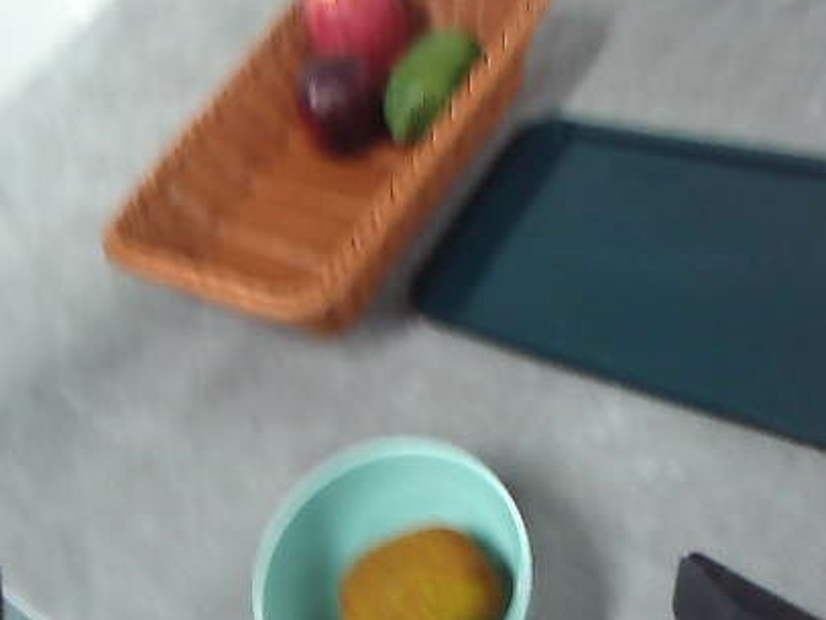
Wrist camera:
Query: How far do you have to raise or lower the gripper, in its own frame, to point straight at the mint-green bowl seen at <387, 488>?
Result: down by 137 mm
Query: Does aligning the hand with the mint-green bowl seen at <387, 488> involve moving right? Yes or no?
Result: yes
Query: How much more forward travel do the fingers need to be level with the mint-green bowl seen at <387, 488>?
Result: 275 mm
